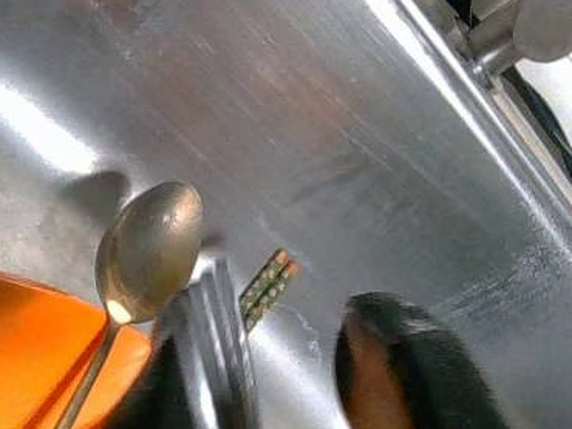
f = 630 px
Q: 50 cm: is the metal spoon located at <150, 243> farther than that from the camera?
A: no
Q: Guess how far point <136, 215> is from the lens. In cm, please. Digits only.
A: 25
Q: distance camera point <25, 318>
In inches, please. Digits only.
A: 8
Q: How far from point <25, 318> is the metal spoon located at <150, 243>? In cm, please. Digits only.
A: 6
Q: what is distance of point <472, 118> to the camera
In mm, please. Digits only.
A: 293
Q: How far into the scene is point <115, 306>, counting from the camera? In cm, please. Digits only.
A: 23
